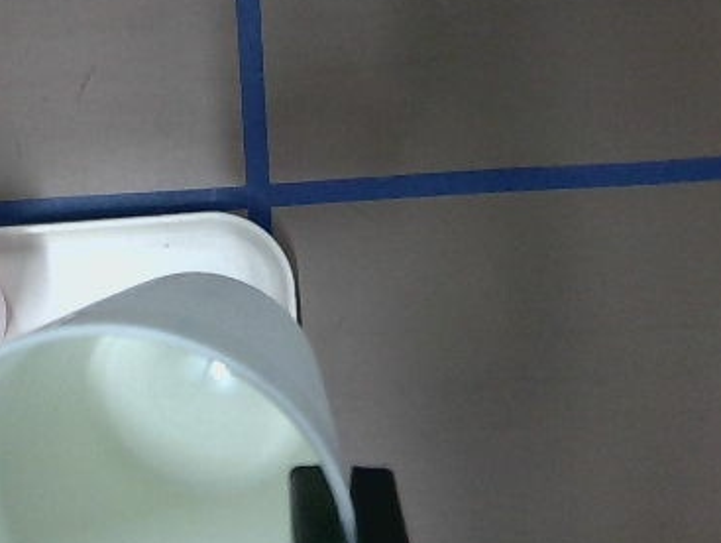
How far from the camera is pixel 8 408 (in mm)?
182

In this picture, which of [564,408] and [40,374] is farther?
[564,408]

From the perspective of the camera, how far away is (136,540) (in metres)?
0.203

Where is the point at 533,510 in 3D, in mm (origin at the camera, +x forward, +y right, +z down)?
(426, 76, 106)

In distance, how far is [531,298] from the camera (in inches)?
15.85

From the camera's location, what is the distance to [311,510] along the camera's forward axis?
0.144 m

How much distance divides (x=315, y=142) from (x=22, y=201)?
0.126 meters

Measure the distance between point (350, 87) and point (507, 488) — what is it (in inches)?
7.54

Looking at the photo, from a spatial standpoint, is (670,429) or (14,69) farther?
(670,429)

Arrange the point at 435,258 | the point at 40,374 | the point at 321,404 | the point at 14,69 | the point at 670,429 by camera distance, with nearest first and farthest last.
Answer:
the point at 321,404, the point at 40,374, the point at 14,69, the point at 435,258, the point at 670,429

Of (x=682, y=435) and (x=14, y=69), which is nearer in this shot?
(x=14, y=69)

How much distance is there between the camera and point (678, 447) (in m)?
0.425

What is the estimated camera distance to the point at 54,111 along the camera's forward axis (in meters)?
0.365

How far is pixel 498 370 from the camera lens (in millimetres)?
409

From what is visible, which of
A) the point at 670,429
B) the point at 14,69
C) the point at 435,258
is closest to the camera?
the point at 14,69

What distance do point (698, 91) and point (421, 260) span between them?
5.31 inches

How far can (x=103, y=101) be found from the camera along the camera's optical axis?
1.200 ft

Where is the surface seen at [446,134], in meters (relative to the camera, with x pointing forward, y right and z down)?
(0.383, 0.036, -0.057)

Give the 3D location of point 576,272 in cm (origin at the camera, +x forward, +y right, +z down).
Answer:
(40.2, 9.2, 0.0)

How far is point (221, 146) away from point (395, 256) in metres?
0.088

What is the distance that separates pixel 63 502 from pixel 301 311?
0.205 meters

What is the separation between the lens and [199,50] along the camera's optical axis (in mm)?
365

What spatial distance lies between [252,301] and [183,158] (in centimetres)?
19.7
